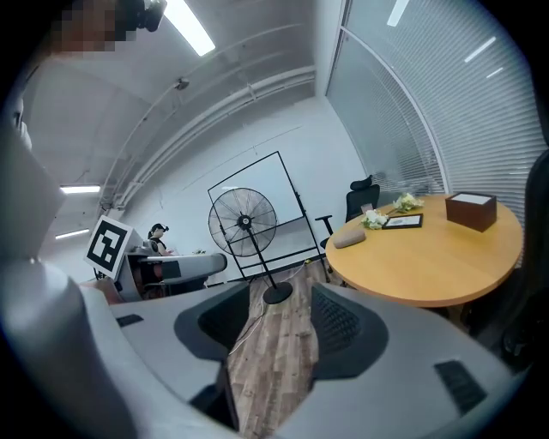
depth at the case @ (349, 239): 1.9 feet
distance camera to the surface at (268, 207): 4.9 feet
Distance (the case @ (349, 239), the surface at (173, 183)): 10.6 feet
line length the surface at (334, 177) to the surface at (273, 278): 6.0 feet
